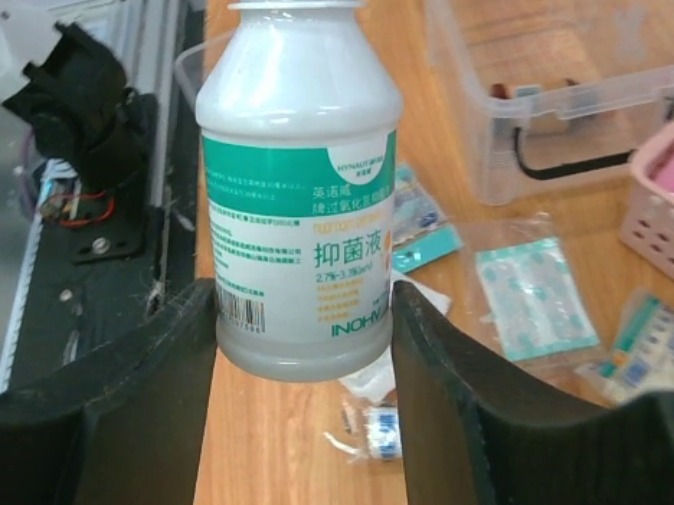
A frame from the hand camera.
Could you figure out which of pixel (582, 340) and pixel (274, 344) is farther away? Tell me briefly.

Pixel (582, 340) sits farther back.

Which is closer: pixel (480, 356), pixel (179, 298)? Tell me briefly.

Pixel (480, 356), I think.

Given 2 in, is pixel (225, 117) nearer the camera than that? Reply YES or NO.

NO

Figure out the depth difference between pixel (565, 99) and the closer pixel (219, 193)
Give it in inches. Tell me briefly.

Approximately 9.2 in.

Say how far pixel (565, 99) is from pixel (225, 117). Give it in inches. Tell me briefly.

The distance is about 12.0 in.

